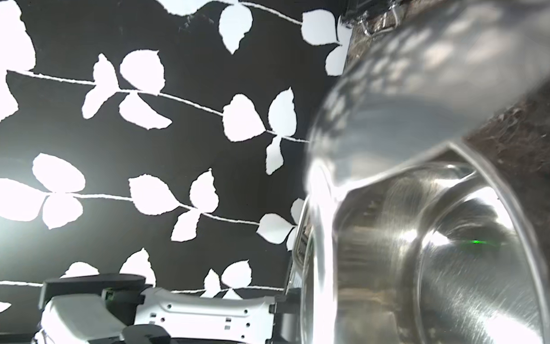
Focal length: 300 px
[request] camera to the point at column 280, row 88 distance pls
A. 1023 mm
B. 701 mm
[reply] B. 701 mm
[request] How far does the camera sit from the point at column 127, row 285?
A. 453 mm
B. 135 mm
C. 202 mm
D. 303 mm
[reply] A. 453 mm
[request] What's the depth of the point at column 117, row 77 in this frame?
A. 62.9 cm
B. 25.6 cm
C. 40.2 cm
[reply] A. 62.9 cm
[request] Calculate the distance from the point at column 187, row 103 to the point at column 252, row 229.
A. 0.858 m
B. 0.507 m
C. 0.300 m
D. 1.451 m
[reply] C. 0.300 m
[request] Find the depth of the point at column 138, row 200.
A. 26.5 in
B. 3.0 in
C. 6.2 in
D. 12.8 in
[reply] A. 26.5 in
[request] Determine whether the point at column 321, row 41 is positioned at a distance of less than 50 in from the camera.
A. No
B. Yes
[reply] B. Yes
